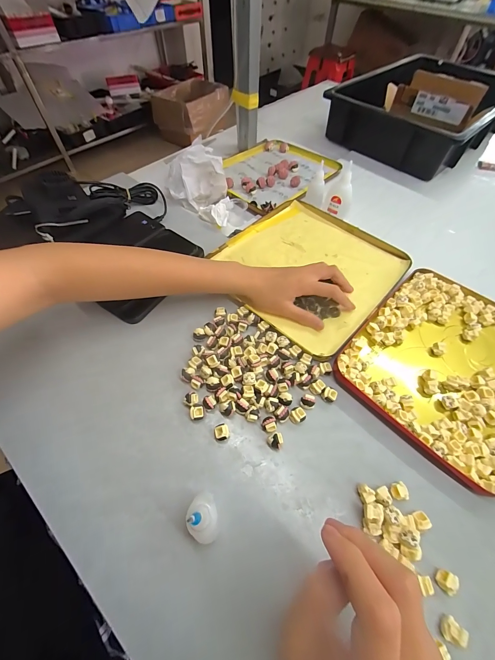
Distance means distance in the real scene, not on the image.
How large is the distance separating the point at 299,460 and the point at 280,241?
0.34 m

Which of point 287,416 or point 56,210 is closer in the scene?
point 287,416

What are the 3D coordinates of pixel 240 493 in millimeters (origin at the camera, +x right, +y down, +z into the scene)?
(-7, 160, 267)

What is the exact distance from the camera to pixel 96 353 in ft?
1.14

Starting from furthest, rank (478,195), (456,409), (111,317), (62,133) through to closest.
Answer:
(62,133) → (478,195) → (111,317) → (456,409)

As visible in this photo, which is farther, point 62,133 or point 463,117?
point 62,133

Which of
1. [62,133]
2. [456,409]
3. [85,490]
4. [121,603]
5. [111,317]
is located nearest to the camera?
[121,603]

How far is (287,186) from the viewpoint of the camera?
0.56 m

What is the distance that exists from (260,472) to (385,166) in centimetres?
68.3

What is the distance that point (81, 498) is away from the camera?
0.26 metres

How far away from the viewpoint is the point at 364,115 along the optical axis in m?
0.59

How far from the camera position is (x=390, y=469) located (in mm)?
273

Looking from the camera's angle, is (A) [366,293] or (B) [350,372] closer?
(B) [350,372]

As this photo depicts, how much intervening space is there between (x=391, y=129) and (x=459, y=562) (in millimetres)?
722

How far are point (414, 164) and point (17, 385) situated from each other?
2.638 ft

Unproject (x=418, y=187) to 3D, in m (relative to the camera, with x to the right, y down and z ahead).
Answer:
(0.362, -0.302, 0.578)

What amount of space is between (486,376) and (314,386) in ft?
0.69

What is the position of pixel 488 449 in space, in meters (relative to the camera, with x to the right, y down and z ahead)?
(0.248, 0.123, 0.280)

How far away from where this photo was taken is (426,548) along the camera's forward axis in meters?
0.24

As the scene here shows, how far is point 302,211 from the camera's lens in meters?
0.50

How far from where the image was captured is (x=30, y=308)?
26.6cm

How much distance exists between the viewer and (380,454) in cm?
28.2

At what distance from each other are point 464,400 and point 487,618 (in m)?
0.18
